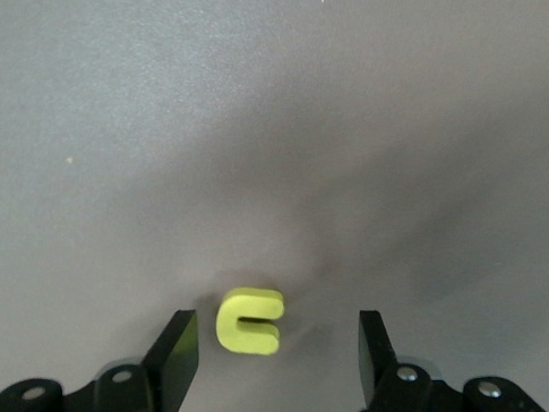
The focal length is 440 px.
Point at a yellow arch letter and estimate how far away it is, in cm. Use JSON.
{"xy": [250, 320], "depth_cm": 17.1}
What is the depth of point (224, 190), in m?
0.164
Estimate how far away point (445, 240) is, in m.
0.175
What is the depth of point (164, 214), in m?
0.163
